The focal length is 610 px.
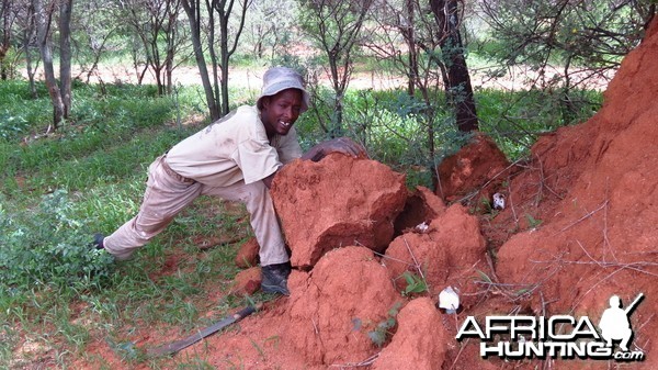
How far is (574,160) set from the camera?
366cm

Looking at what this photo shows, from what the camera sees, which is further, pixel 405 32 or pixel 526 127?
pixel 526 127

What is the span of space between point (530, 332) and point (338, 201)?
1.25 meters

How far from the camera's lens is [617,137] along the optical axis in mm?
3014

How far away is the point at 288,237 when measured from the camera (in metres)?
3.52

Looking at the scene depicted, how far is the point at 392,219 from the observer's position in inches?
140

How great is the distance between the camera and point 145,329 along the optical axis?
12.2 feet

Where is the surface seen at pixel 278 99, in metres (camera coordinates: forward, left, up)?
(3.59, 0.30, 0.50)

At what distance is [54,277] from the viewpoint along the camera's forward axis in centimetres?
421

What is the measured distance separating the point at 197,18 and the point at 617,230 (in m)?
6.44

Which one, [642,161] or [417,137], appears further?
[417,137]

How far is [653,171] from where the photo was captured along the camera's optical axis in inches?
106

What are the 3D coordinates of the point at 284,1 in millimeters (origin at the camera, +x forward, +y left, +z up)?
(14281, 1043, 4301)

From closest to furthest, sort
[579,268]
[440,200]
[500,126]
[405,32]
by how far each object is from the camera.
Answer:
[579,268] < [440,200] < [405,32] < [500,126]

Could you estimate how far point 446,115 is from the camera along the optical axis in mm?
4711

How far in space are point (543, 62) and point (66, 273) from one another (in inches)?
167

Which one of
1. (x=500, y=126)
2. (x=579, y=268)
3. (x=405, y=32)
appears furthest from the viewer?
(x=500, y=126)

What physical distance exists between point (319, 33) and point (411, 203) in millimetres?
2811

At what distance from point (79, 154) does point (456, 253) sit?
6372mm

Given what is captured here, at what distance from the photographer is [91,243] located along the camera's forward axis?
14.1 ft

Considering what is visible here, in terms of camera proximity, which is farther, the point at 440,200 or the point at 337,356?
the point at 440,200

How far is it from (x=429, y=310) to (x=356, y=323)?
426mm

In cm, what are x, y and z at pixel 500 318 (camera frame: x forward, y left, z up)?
(272, -77, -60)
